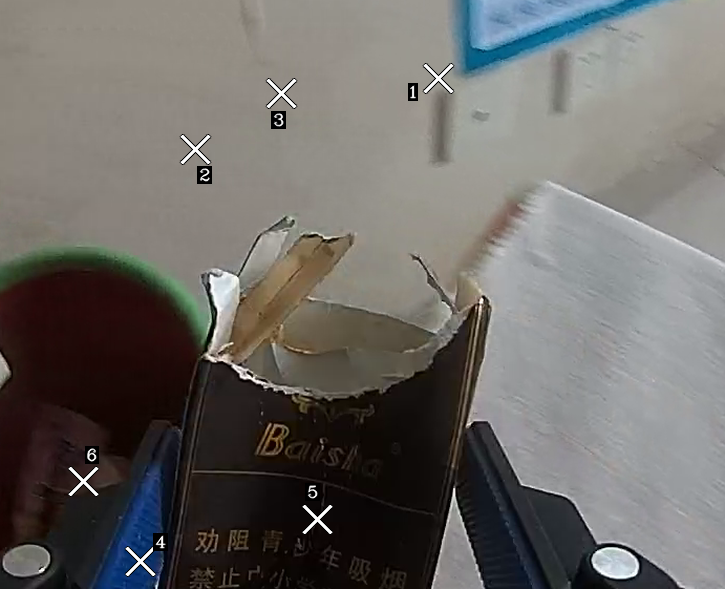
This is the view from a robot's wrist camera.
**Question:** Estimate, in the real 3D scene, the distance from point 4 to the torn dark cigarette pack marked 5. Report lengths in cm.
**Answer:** 3.2

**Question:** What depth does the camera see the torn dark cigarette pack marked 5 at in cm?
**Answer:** 10.6

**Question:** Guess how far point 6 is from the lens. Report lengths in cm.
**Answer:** 40.3

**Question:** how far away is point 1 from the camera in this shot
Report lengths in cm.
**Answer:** 57.8

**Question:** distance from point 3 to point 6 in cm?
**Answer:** 33.0

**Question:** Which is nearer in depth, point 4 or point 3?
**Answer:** point 4

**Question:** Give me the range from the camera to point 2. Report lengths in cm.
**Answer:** 48.2

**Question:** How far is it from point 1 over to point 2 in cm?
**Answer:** 24.0

